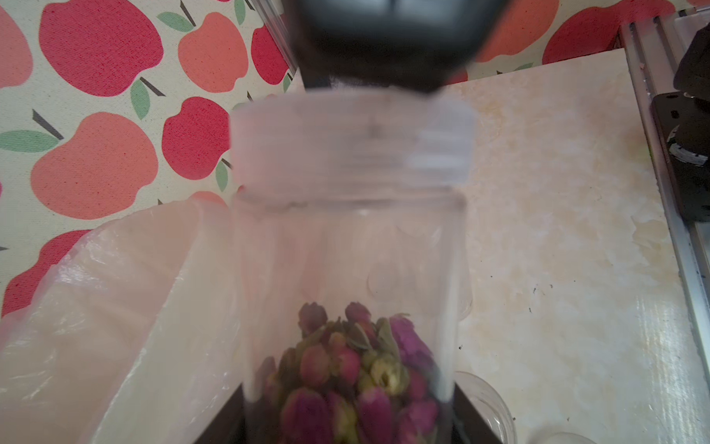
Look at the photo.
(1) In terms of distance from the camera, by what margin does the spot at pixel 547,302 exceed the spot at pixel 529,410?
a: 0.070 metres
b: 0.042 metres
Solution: b
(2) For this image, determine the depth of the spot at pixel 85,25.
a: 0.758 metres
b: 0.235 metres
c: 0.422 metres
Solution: c
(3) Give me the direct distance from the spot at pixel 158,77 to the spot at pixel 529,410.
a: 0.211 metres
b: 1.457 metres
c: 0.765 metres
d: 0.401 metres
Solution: c
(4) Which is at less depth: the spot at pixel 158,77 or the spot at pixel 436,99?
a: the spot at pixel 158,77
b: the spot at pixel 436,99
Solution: b
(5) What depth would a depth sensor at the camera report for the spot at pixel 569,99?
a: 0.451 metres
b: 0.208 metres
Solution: a
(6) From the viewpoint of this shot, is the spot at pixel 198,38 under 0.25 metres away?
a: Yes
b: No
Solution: b
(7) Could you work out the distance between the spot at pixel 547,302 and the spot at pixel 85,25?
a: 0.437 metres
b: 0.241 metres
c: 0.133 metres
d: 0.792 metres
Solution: d
